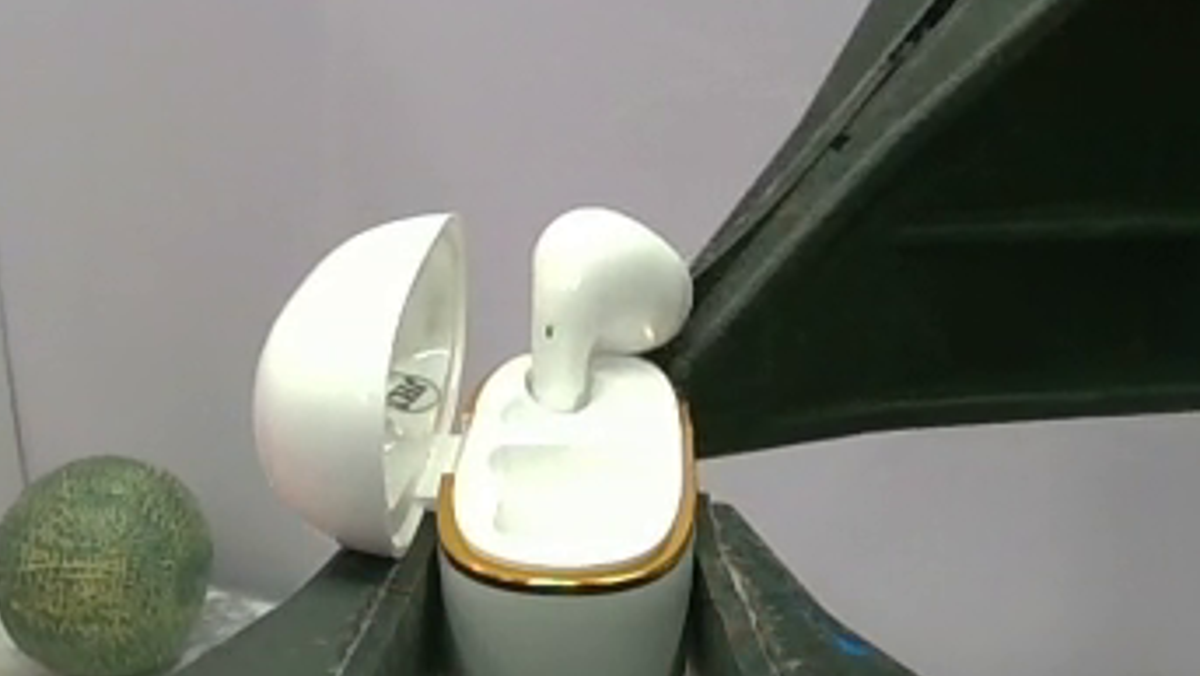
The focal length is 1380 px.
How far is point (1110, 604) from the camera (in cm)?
74.3
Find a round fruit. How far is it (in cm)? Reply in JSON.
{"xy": [99, 548], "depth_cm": 71.1}
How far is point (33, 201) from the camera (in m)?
0.868
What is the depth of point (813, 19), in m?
0.685
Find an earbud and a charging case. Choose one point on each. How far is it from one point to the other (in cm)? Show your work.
Earbud: pixel (613, 285), depth ≈ 14.8 cm
Charging case: pixel (565, 506), depth ≈ 12.0 cm
Gap across the image ≈ 2.1 cm
Depth gap = 14.8 - 12.0 = 2.8 cm
Total distance = √(gap across the image² + depth gap²) = √(2.1² + 2.8²) = 3.5 cm
